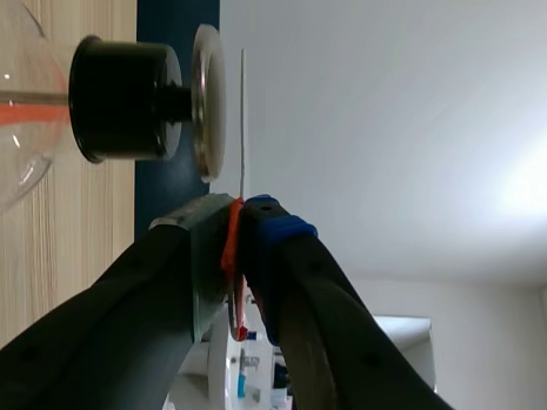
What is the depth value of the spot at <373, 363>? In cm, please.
Roughly 6.6 cm.
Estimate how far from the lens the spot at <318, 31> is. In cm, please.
Roughly 112.3 cm.
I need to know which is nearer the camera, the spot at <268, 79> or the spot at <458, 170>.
The spot at <268, 79>.
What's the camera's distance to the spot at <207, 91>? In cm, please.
Roughly 13.1 cm.
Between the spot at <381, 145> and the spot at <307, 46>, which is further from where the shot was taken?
The spot at <381, 145>.
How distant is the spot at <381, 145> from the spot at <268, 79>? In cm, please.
Roughly 46.3 cm.
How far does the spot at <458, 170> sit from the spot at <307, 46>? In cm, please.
Roughly 77.7 cm.
